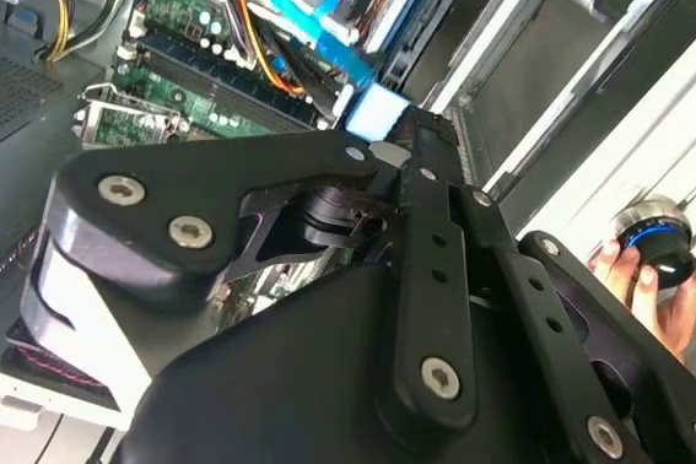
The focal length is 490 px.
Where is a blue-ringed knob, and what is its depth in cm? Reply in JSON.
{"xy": [653, 233], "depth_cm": 41.7}
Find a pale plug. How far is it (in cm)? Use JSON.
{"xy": [375, 109], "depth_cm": 22.1}
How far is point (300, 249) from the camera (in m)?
0.108
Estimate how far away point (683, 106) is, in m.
0.387
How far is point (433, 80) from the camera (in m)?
0.219
